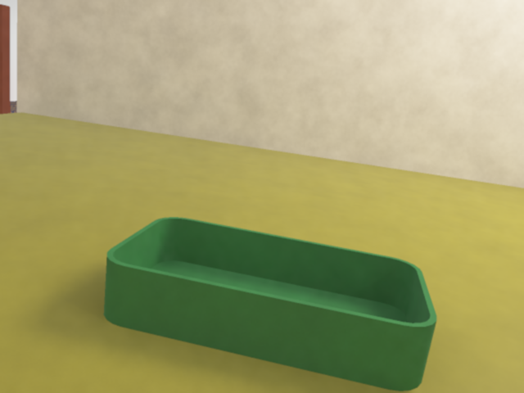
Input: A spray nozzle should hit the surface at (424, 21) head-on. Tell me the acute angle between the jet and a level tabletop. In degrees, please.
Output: 0 deg
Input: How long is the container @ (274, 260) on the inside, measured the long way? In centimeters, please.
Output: 17.9 cm
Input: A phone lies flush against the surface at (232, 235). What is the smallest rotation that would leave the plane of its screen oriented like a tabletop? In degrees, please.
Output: 90 deg
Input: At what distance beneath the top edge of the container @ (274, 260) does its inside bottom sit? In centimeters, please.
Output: 3.4 cm
